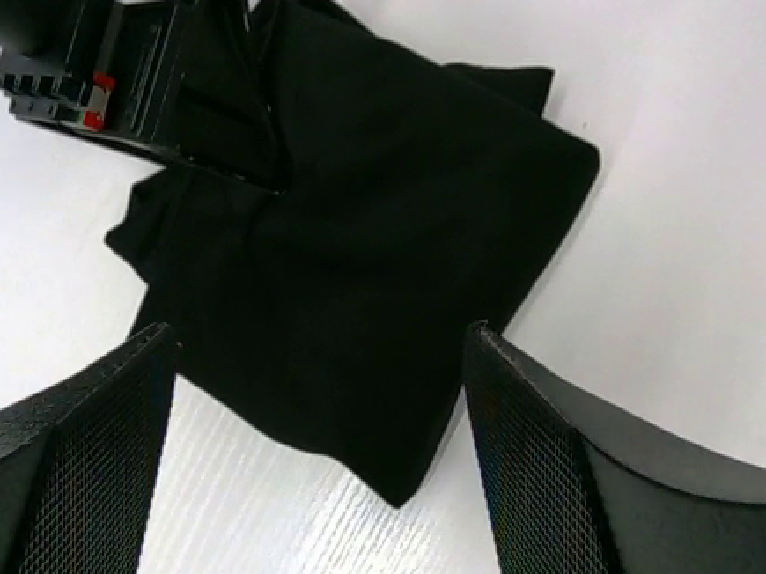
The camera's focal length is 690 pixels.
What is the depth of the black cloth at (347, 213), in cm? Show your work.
True size ≈ 18.2 cm
Edge pixels: (234, 409), (434, 65)
Size in the image = √((434 − 234)² + (409 − 65)²) = 398 px
Distance = focal length × true size ÷ size in the image = 690 × 18.2 ÷ 398 = 31.6 cm
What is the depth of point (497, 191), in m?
0.30
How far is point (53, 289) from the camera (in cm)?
36.4
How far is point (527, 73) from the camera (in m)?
0.31
